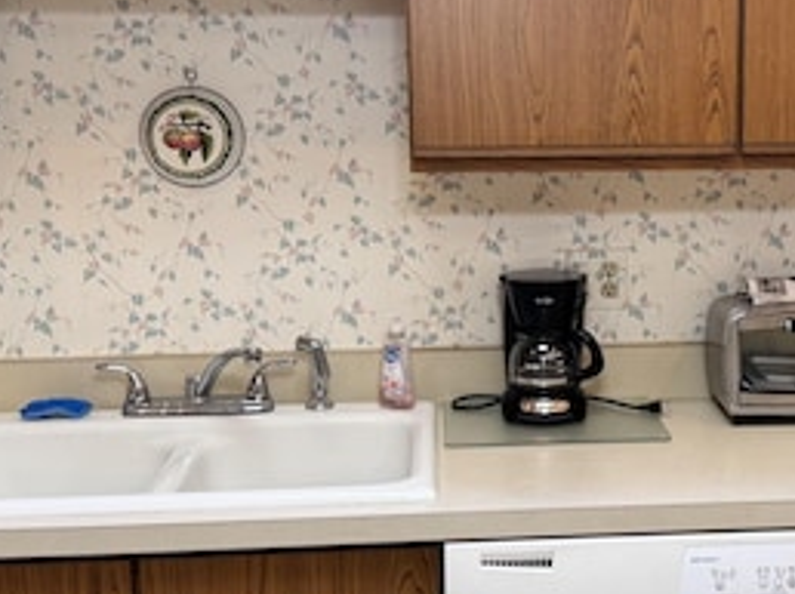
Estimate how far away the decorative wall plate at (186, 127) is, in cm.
230.9
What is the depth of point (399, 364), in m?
2.312
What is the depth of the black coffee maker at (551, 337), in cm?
224.4
